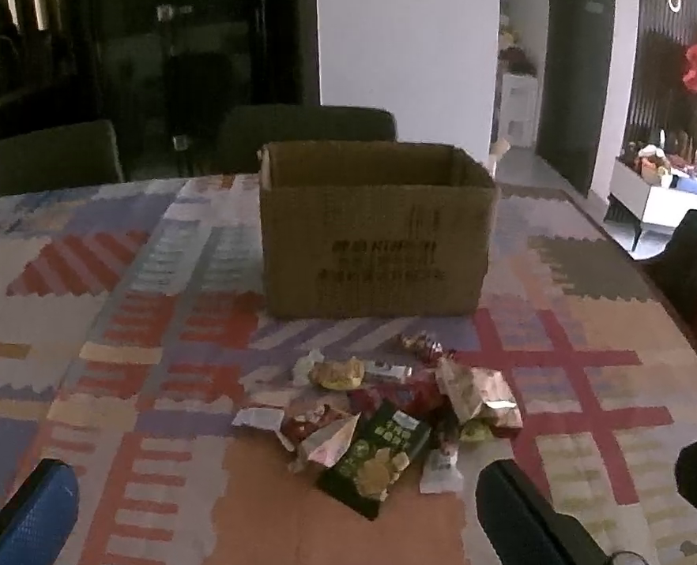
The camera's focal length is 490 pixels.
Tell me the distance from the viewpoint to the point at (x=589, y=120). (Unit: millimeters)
2854 millimeters
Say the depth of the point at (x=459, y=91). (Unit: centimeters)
154.7 centimeters
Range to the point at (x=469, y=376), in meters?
0.386 meters
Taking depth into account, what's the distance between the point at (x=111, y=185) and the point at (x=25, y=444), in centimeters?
64.7 centimeters
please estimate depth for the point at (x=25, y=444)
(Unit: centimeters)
34.7 centimeters
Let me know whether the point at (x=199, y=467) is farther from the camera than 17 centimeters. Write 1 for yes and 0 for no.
1
